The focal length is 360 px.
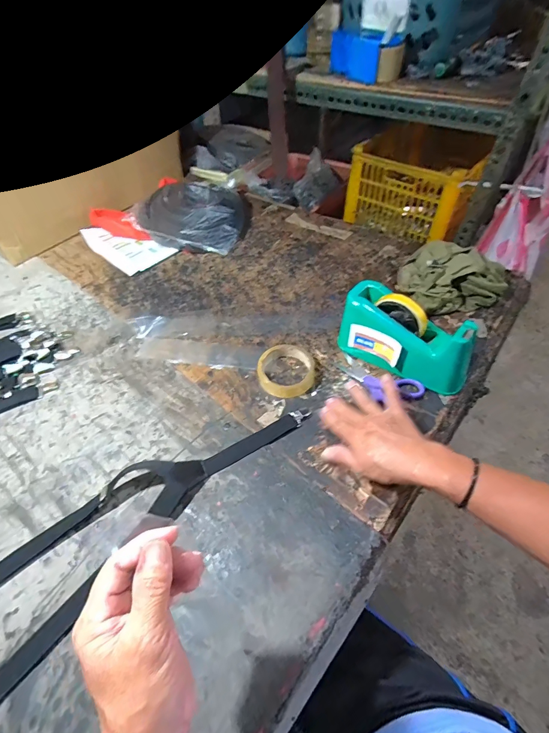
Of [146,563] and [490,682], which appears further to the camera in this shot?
[490,682]

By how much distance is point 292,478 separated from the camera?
478mm

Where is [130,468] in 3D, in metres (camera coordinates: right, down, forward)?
(-0.190, 0.135, 0.471)

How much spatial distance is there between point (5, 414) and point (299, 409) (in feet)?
1.564

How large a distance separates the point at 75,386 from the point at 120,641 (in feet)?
1.580

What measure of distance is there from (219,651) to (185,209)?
84.2 cm

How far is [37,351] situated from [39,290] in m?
0.233

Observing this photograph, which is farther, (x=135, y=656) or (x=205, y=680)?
(x=205, y=680)

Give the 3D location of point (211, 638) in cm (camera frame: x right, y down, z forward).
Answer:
(-6.6, 28.4, 37.3)

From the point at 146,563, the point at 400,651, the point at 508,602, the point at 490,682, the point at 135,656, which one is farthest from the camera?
the point at 508,602

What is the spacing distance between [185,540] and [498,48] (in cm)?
93.9

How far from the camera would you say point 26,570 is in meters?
0.428

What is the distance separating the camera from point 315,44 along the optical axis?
0.735m

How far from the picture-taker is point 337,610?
15.02 inches

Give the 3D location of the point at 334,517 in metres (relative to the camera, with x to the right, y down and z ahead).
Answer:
(0.074, 0.187, 0.440)

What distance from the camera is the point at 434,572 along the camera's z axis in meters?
1.050

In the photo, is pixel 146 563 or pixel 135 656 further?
pixel 146 563

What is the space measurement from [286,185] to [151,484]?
989mm

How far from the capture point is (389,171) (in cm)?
85.4

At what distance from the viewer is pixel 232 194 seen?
0.883 meters

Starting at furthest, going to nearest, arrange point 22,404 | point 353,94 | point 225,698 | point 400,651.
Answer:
point 353,94
point 22,404
point 400,651
point 225,698

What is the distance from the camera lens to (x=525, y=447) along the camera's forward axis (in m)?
1.344

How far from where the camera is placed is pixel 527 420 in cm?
134.5
